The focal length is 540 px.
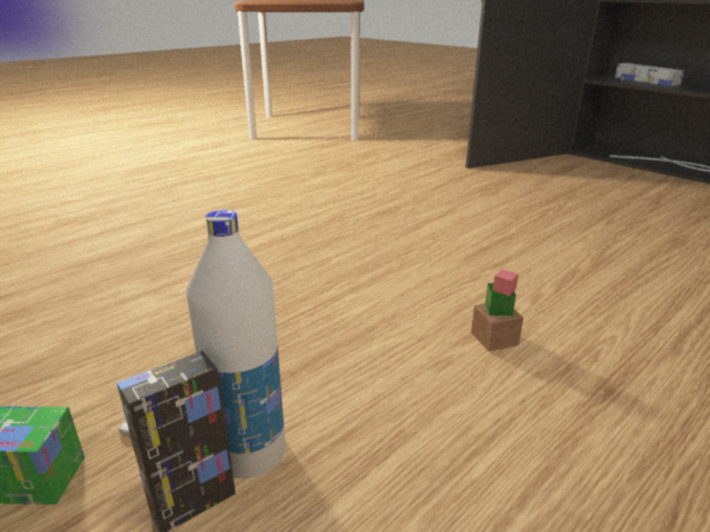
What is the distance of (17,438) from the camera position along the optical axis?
570 mm

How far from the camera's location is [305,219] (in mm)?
1317

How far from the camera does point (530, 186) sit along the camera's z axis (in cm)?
153.6

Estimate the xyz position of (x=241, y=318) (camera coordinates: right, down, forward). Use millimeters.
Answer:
(-111, 52, 526)

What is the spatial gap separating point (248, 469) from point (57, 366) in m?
0.385

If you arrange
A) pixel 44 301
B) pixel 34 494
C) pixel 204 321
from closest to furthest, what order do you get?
pixel 204 321
pixel 34 494
pixel 44 301

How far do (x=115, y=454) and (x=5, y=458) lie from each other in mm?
123

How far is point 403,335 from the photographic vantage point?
2.886 feet

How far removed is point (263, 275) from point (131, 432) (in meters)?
0.194

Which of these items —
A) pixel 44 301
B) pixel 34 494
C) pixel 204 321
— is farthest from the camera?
pixel 44 301

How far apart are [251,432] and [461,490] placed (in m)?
0.246

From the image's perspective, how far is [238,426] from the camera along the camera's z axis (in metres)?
0.586

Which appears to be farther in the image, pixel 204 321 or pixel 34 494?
pixel 34 494

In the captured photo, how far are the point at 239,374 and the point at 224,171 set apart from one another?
1.206m

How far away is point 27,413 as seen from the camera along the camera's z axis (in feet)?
1.978

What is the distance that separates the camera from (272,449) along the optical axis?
0.624 metres

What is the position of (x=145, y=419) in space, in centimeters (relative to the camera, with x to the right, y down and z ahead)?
(-19.3, 14.1, 49.3)

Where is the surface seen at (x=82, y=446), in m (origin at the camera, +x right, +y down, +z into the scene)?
(-0.338, 0.224, 0.667)

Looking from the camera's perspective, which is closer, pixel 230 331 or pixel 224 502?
pixel 230 331

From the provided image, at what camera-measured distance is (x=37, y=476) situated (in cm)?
57.1

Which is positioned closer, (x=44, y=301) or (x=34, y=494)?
(x=34, y=494)

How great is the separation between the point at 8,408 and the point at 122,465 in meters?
0.143

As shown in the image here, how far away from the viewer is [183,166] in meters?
1.703
